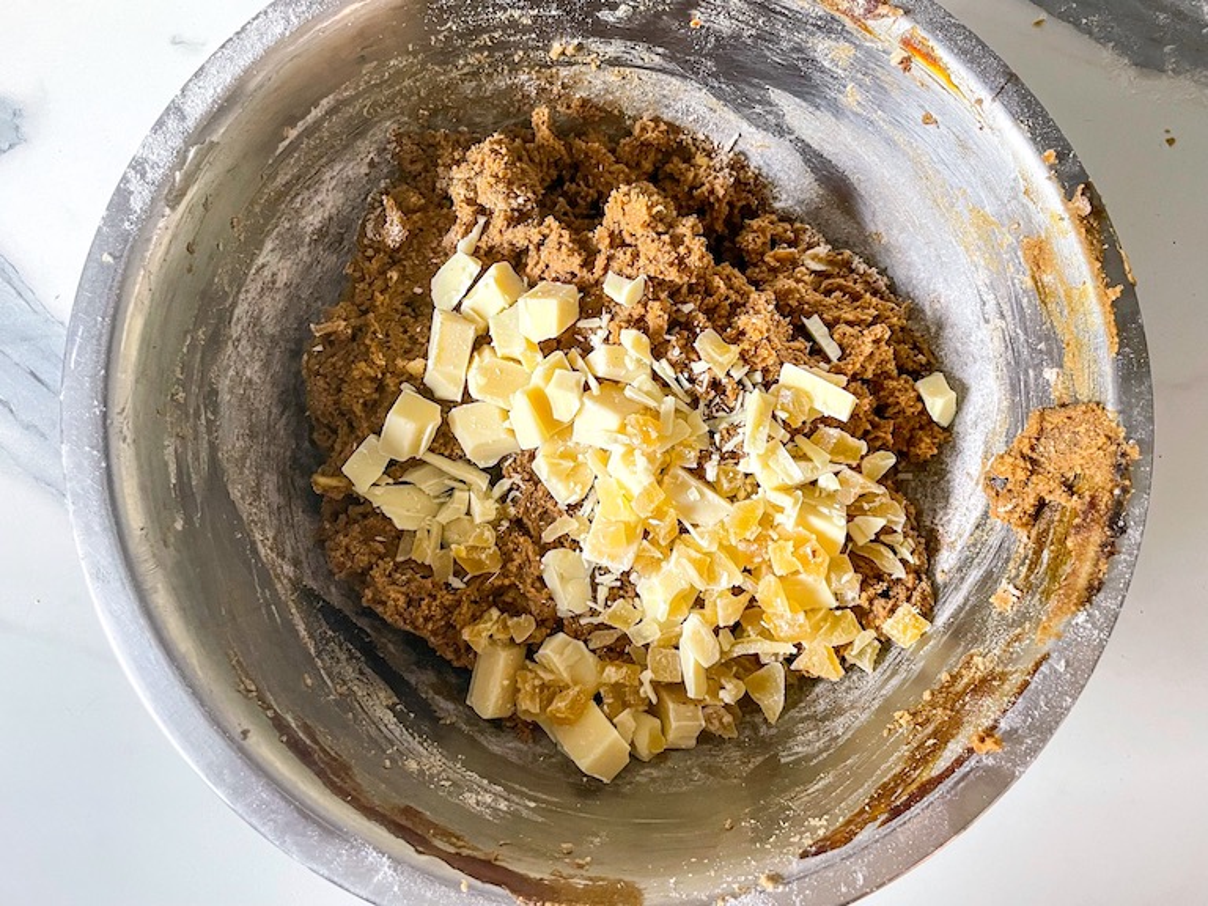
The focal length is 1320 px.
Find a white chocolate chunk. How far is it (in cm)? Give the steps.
Pixel: (449, 354)
Edges: (444, 398), (452, 312)
Size in the image = √((452 - 444)² + (398 - 312)²) = 86 px
Real size ≈ 2.2 cm
Depth = focal length × real size / size in the image = 1320 × 2.2 / 86 = 33.8 cm
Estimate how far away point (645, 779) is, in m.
0.34
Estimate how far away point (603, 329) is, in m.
0.33
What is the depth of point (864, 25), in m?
0.31
